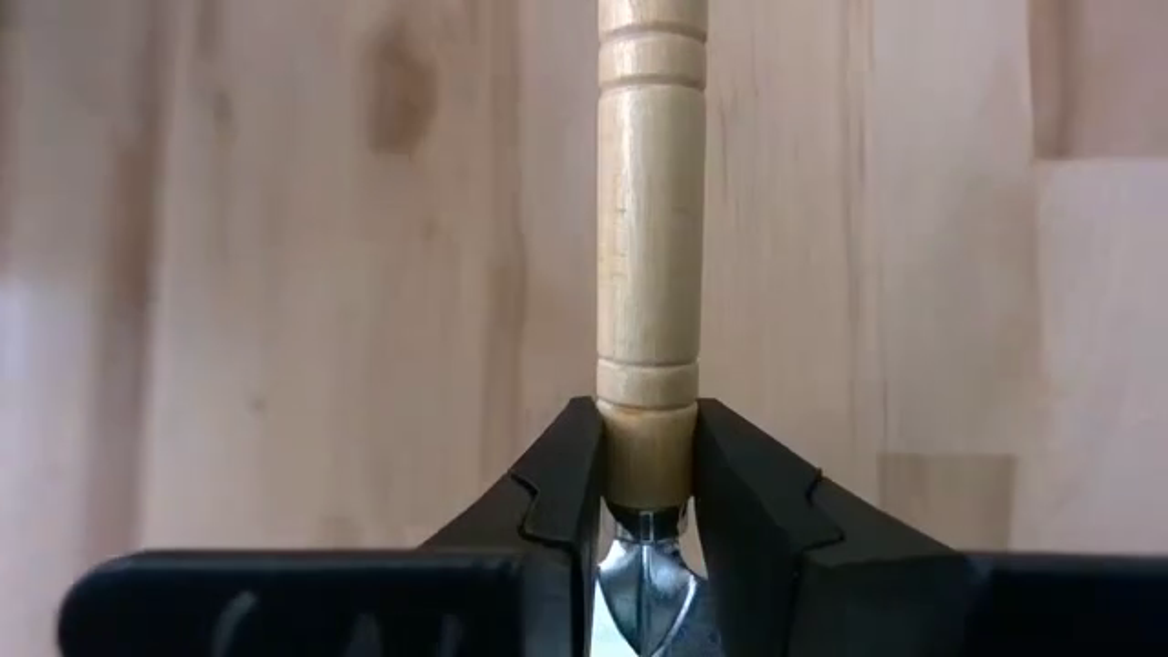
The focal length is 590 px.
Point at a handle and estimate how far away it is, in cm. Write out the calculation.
Location: (650, 174)
Edge pixels: (599, 255), (702, 255)
Size in pixels = 702 - 599 = 103 px
Real size: about 1.6 cm
Distance from the camera = focal length * real size / size in pixels = 590 * 1.6 / 103 = 9.2 cm
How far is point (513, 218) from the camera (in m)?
0.148
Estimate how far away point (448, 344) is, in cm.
14.7
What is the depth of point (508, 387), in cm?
14.5
